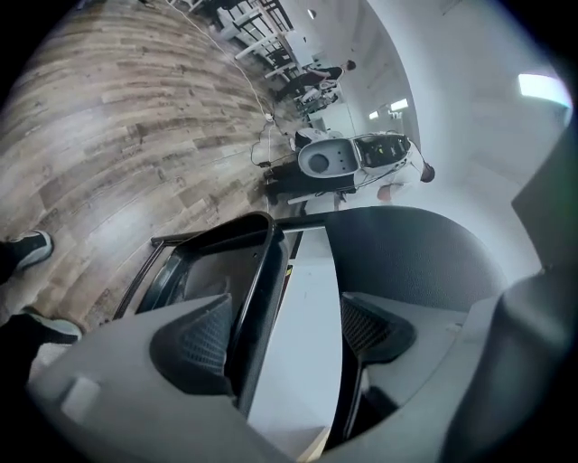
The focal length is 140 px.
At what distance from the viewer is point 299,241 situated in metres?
2.094

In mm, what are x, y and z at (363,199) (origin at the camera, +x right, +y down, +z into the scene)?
(1256, -502, 2086)

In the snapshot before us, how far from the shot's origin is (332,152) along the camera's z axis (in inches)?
39.90

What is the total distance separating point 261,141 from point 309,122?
17.336 ft

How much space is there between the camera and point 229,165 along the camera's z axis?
1.081m

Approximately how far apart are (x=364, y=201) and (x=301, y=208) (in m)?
1.153

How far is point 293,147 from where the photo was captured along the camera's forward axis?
9.115ft

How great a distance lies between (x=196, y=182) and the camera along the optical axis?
30.85 inches

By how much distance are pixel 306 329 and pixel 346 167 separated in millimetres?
1409

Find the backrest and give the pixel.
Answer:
(405,253)

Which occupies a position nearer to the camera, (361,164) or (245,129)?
(361,164)

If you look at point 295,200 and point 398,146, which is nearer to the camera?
point 398,146

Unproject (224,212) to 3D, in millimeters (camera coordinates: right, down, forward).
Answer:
(-490, -133, 986)

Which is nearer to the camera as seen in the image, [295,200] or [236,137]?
[236,137]

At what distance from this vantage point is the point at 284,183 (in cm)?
149.0

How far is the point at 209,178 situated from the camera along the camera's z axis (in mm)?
884

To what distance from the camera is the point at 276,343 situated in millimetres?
1007

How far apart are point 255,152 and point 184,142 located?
0.890m
